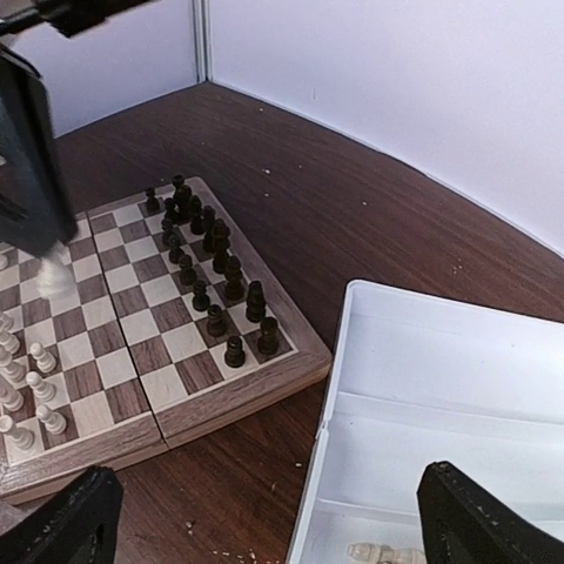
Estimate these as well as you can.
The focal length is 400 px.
(1) How far away from the viewer does the board at (x=142, y=378) sit? Report lengths in centimetres.
Solution: 28.7 cm
(2) How much distance separates the camera from the white tray at (x=502, y=394)? Report lengths in centimetres.
Solution: 30.0 cm
(3) Relative to the gripper, is the board at (x=142, y=378) on the left?
Solution: yes
(4) Where is the white tray at (x=502, y=394) left-right relative to the gripper fingers, and how far? Report lengths in centimetres.
Solution: right by 20.9 cm
